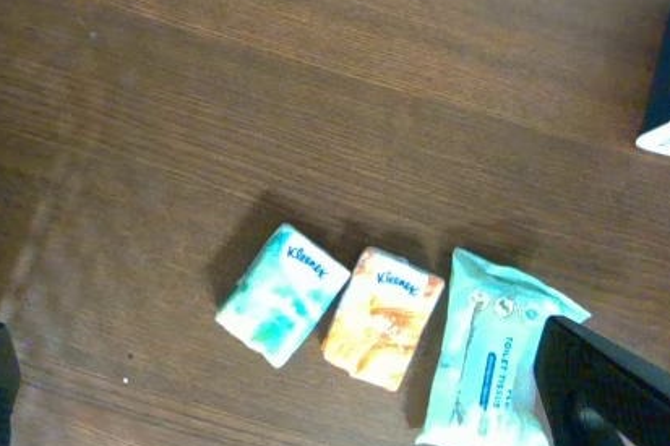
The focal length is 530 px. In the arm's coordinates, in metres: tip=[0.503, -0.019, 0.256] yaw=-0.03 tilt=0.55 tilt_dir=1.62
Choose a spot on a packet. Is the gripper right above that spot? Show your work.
Packet: pixel (291, 283)
Where the gripper would land: (296, 253)
Error right in the picture ≈ -0.003 m
Error up in the picture ≈ -0.018 m
Picture right, in the arm's axes = (cos(yaw), sin(yaw)) = (cos(-0.03), sin(-0.03)) = (1.000, -0.030)
Picture up, in the arm's axes = (-sin(yaw), cos(yaw)) = (0.030, 1.000)
Move = error right × picture right + error up × picture up = -0.003 × (1.000, -0.030) + (-0.018) × (0.030, 1.000) = (-0.004, -0.018) m
Goal = tip + move = (0.503, -0.019) + (-0.004, -0.018) = (0.499, -0.037) m
Length of the move = √((-0.004)² + (-0.018)²) = 0.018 m
Lined up (within 0.02 m)? 0.018 < 0.02, so yes
